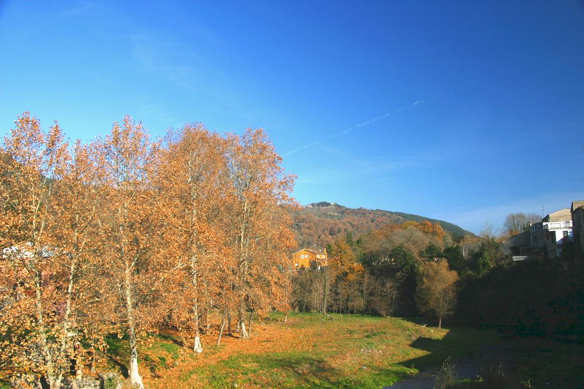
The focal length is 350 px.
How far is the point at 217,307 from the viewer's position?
21.4 metres

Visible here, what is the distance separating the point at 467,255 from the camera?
5056cm

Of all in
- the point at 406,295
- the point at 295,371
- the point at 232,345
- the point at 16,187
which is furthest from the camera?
the point at 406,295

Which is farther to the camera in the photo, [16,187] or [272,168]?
[272,168]

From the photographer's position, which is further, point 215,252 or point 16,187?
point 215,252

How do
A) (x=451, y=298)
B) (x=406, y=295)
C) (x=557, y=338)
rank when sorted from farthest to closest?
(x=406, y=295), (x=451, y=298), (x=557, y=338)

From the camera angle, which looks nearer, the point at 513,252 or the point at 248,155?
the point at 248,155

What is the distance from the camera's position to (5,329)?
9352 mm

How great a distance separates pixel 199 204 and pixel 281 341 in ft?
41.1

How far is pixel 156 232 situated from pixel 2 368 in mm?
6291

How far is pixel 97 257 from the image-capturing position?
11930 mm

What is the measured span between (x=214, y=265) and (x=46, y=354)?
1023cm

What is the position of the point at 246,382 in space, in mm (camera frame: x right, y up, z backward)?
(-2026, -8296, -15539)

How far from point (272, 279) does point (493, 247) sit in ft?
116

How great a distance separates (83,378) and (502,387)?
14898mm

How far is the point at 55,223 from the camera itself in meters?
11.2

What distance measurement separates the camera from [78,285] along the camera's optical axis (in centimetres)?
1150

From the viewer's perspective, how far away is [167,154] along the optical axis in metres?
18.1

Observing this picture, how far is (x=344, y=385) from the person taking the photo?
1691cm

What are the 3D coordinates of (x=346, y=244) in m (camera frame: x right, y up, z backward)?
(9.47, -8.76, -61.06)

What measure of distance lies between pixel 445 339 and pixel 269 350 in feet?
59.5

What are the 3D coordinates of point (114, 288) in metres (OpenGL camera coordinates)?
(-6.36, -3.38, -12.59)

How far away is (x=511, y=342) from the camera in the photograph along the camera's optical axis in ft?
103
